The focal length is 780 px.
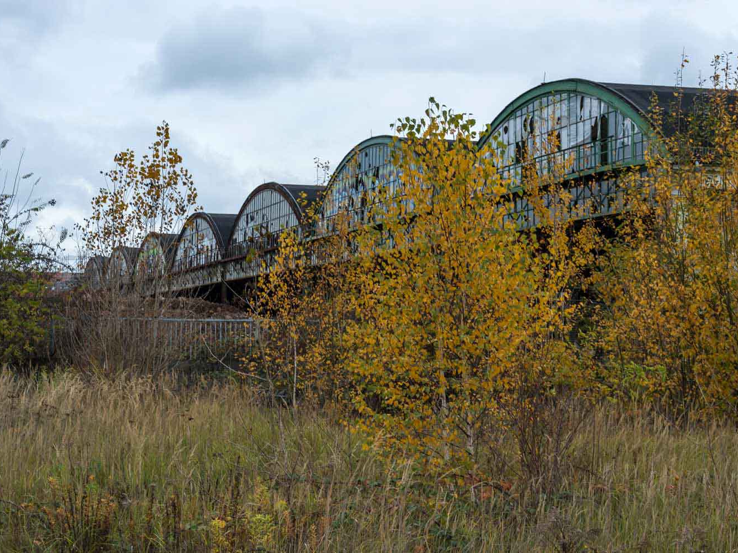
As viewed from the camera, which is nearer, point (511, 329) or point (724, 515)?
point (724, 515)

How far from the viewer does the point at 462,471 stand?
19.6ft

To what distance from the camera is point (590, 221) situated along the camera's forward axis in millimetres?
14828

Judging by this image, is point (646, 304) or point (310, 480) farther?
point (646, 304)

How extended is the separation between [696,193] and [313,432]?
5.49 m

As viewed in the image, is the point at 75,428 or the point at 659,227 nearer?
the point at 75,428

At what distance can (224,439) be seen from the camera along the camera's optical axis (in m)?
7.30

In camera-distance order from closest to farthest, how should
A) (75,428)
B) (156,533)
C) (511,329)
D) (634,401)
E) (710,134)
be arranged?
(156,533) → (511,329) → (75,428) → (634,401) → (710,134)

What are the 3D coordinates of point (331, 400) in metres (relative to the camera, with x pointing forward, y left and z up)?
(10.67, 0.51, -1.69)

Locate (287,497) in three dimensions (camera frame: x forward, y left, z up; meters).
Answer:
(5.00, 0.52, -1.42)

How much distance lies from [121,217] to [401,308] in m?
7.56

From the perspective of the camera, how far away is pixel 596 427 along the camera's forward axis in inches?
287

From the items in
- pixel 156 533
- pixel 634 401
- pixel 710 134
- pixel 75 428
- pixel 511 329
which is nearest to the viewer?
pixel 156 533

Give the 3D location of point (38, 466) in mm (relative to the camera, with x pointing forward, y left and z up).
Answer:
(6313, 2661, -1527)

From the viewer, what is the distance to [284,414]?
939cm

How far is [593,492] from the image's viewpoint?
5618 millimetres

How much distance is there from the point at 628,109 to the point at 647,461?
22670mm

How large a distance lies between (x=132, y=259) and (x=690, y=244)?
8.23m

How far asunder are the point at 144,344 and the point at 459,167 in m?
7.41

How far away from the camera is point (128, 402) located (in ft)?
30.9

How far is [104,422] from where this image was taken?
26.5ft

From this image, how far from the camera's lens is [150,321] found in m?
12.1

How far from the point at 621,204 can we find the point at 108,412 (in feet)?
41.3
